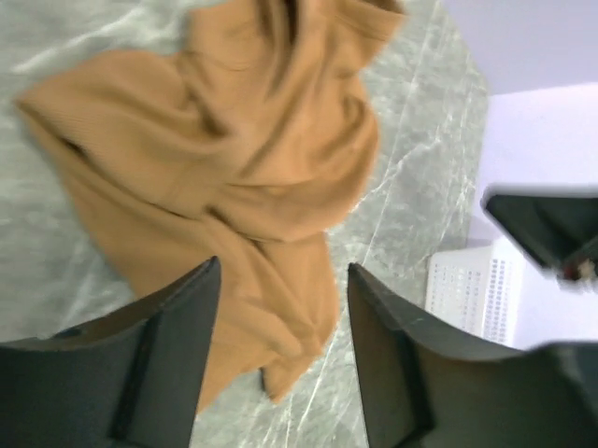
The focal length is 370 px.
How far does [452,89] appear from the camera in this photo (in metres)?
0.62

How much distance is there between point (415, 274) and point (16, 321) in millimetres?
518

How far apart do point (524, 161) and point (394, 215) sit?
442 mm

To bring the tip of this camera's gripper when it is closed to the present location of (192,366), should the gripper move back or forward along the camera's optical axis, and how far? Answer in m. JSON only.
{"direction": "back", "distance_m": 0.037}

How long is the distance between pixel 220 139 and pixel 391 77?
0.31 meters

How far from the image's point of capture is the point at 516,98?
0.79 m

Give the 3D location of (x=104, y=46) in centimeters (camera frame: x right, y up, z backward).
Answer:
(-11.1, 10.4, -20.8)

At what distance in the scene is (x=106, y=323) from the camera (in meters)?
0.08

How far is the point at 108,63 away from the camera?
0.20 meters

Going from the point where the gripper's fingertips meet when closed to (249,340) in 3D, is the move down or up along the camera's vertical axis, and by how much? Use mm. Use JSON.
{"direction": "down", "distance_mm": 75}

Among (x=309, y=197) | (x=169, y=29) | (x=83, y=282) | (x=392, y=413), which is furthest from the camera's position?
(x=309, y=197)

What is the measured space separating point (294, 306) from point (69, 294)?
0.17m

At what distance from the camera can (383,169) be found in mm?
470

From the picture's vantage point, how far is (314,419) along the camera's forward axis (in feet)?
1.35

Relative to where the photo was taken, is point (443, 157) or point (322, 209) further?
point (443, 157)

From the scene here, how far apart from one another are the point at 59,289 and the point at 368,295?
184mm

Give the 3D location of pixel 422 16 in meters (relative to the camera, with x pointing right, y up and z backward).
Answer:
(0.176, 0.296, -0.509)

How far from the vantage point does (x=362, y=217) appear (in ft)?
1.45

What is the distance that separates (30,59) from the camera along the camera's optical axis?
18.4cm

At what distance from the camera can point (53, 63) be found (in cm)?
19.1

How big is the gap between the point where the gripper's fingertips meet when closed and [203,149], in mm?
117

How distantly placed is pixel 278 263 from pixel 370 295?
0.661 feet

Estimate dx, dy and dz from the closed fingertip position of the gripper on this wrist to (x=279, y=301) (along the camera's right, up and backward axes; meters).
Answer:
(-0.009, -0.046, -0.161)

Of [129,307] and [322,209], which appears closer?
[129,307]

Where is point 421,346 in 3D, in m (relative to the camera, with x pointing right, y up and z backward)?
(0.023, -0.022, -0.067)

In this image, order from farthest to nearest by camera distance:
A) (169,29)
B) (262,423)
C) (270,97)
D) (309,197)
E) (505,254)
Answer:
(505,254), (262,423), (309,197), (270,97), (169,29)

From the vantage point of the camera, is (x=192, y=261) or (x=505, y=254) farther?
(x=505, y=254)
